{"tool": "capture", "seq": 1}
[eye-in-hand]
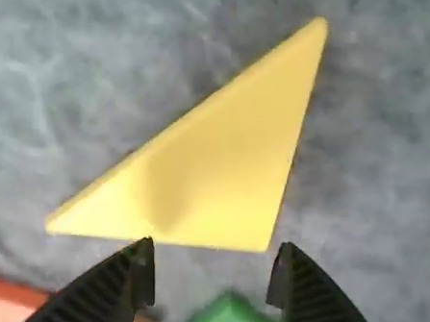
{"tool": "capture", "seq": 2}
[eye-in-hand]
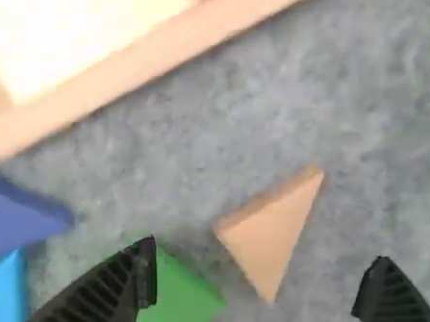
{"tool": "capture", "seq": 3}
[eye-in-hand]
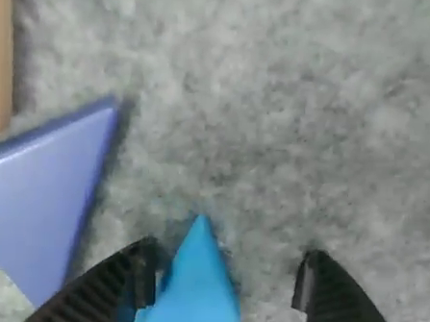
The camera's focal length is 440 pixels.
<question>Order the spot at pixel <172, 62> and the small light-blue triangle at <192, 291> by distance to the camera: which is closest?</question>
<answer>The spot at pixel <172, 62></answer>
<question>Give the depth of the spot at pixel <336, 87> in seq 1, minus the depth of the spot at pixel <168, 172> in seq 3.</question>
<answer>0.8 inches</answer>
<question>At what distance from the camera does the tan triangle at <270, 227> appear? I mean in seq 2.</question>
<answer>Around 5.5 inches</answer>
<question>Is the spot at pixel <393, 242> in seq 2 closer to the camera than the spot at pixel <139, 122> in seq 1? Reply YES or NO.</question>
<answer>NO</answer>
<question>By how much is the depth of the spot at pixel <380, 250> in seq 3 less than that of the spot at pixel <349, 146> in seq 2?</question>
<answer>0.9 inches</answer>
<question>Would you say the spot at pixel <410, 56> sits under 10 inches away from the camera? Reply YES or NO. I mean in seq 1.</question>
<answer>YES</answer>
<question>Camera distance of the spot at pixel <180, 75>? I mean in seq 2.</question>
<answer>Around 4.7 inches</answer>
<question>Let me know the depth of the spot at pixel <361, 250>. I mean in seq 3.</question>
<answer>Around 4.6 inches</answer>
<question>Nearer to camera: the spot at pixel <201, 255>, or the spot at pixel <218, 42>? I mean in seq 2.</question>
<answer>The spot at pixel <218, 42></answer>
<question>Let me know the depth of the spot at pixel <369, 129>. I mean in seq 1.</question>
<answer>Around 5.1 inches</answer>
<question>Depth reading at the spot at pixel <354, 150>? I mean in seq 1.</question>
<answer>Around 5.2 inches</answer>
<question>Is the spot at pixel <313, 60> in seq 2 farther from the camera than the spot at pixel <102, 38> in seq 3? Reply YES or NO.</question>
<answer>YES</answer>
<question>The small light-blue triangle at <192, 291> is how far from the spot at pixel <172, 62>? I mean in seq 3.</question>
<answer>Around 2.5 inches</answer>
